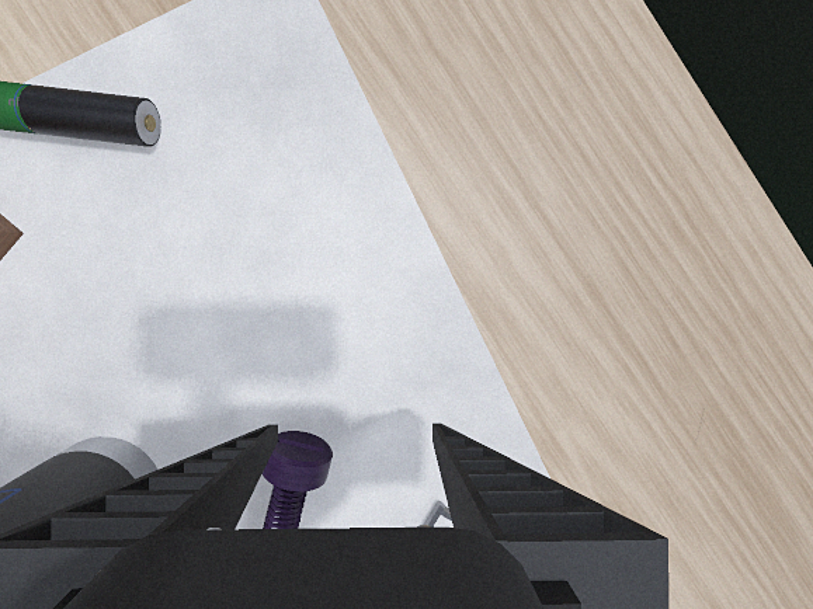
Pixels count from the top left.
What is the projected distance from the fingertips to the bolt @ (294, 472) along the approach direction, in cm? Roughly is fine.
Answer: 1
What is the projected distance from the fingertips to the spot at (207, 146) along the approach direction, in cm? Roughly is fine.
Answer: 4
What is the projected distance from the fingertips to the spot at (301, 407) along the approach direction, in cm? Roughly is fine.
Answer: 4
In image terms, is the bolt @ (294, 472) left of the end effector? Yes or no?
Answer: yes
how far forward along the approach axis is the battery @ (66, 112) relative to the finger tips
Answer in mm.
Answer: 15
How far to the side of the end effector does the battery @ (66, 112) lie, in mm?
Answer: left: 125
